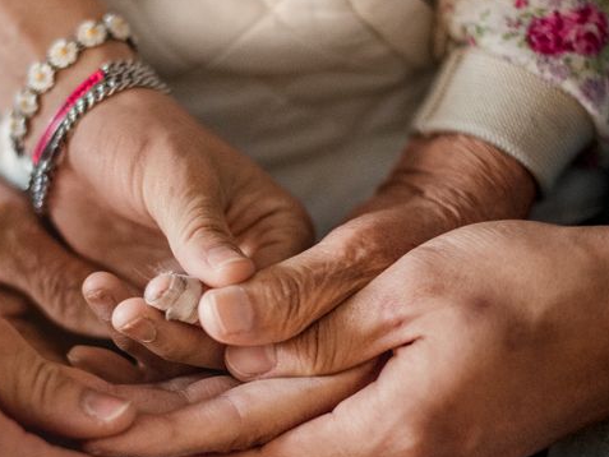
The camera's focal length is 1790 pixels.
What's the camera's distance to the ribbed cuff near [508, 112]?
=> 67.4 centimeters.
